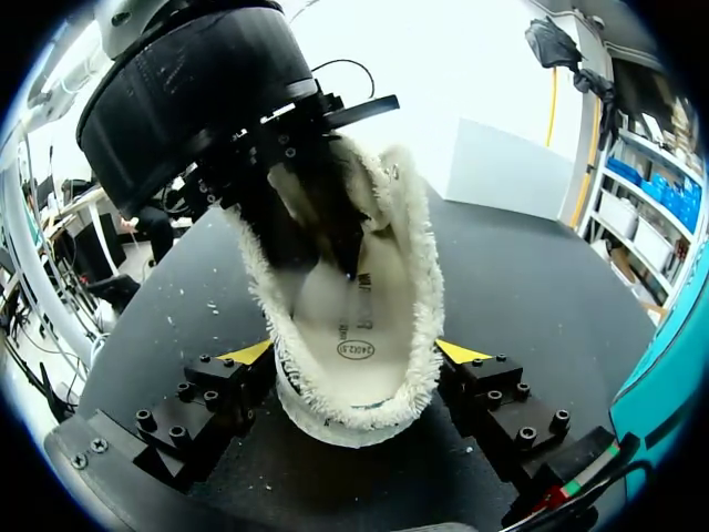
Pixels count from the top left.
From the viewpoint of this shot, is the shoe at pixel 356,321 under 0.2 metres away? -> Yes
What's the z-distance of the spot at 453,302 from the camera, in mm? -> 165 millimetres
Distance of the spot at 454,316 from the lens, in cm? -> 15.3 centimetres
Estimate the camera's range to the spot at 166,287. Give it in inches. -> 6.1 inches
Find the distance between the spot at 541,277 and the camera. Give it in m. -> 0.194 metres
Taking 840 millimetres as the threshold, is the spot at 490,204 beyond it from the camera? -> No
